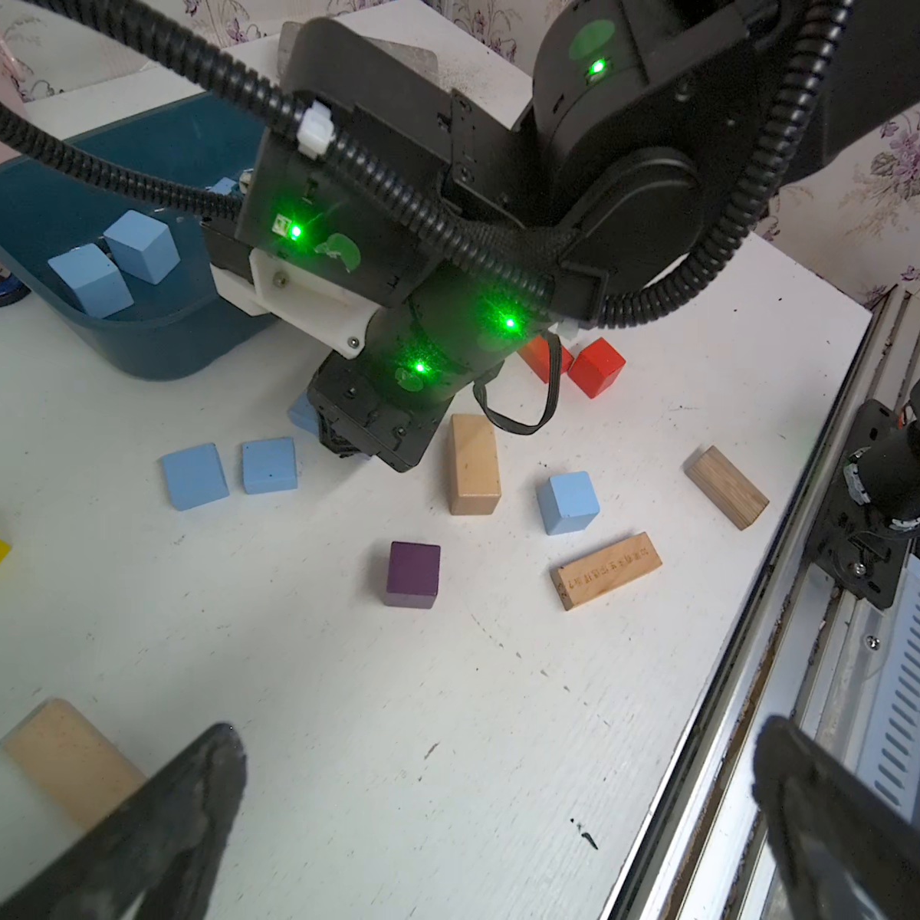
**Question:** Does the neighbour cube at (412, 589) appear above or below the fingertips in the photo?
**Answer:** above

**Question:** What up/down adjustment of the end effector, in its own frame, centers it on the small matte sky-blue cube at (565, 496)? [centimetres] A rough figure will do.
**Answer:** 9 down

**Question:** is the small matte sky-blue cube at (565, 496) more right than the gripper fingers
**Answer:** yes

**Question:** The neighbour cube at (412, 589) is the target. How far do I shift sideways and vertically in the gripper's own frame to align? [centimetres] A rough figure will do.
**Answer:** 5 to the left, then 11 down

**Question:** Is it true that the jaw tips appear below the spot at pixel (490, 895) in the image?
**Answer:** no

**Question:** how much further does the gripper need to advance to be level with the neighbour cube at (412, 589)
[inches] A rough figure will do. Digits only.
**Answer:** 7

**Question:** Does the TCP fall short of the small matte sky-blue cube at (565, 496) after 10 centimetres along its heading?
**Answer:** yes

